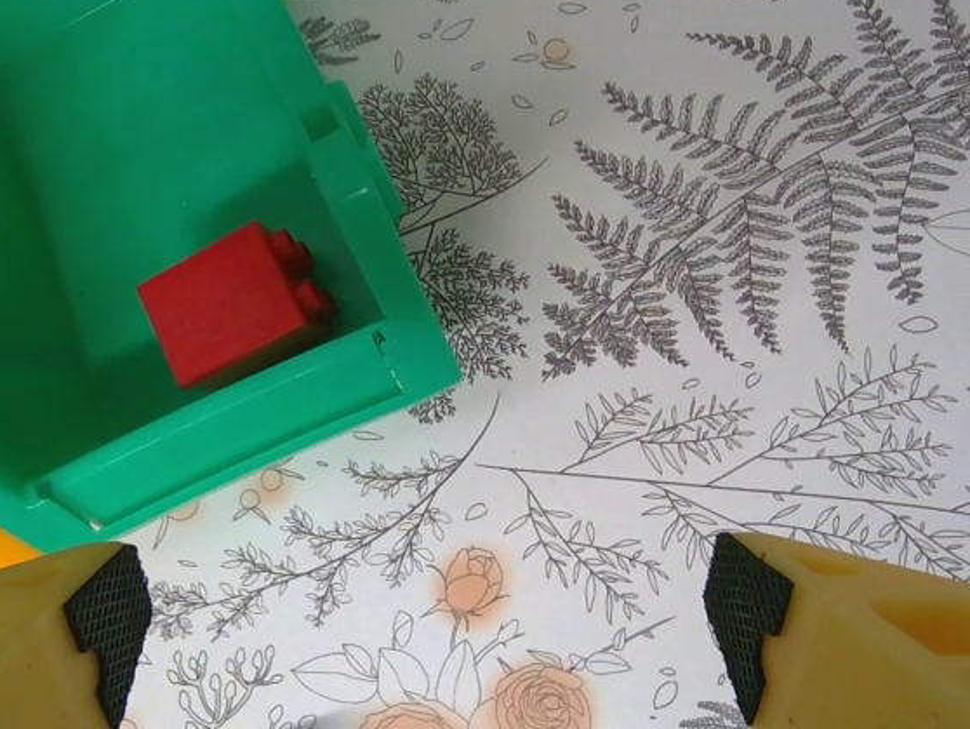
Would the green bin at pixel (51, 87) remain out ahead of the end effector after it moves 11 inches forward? no
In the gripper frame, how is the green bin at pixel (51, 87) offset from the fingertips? left: 5.0 inches, then up: 1.7 inches, then forward: 6.8 inches
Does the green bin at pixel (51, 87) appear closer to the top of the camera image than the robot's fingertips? yes
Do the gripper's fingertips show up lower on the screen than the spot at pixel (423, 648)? no
